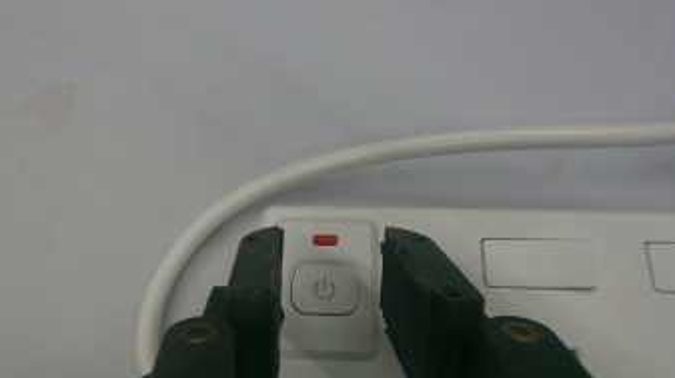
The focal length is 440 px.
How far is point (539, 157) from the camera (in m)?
0.15
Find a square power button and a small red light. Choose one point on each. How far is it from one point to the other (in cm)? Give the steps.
Square power button: at (325, 285), depth: about 11.8 cm
Small red light: at (321, 241), depth: about 12.2 cm
Difference in the image plane: about 1.2 cm
Depth difference = 12.2 - 11.8 = 0.4 cm
Distance = sqrt(difference in the image plane^2 + depth difference^2) = sqrt(1.2^2 + 0.4^2) = 1.3 cm
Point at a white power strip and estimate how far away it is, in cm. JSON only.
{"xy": [607, 275], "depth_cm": 11.7}
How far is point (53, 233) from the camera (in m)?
0.16
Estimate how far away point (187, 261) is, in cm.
15.0
